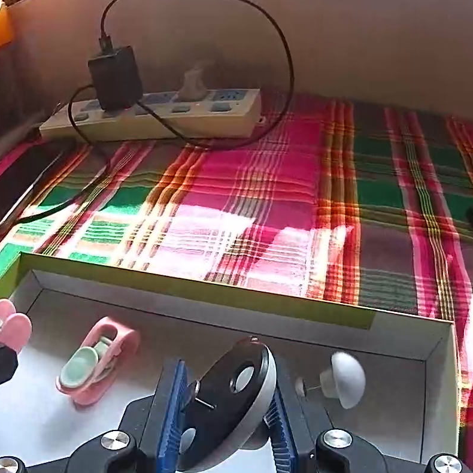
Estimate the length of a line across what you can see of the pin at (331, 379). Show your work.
Actual size ≈ 2.0 cm
Opposite edges: (326, 397), (339, 351)
Size in pixels = sqrt((339 - 326)^2 + (397 - 351)^2) = 48 px
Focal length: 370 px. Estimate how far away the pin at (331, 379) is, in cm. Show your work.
Distance = focal length * actual size / size in pixels = 370 * 2.0 / 48 = 15.4 cm
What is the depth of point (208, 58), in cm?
39.6
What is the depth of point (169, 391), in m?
0.10
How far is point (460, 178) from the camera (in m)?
0.27
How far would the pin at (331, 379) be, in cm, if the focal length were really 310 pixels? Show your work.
Distance = focal length * actual size / size in pixels = 310 * 2.0 / 48 = 12.9 cm
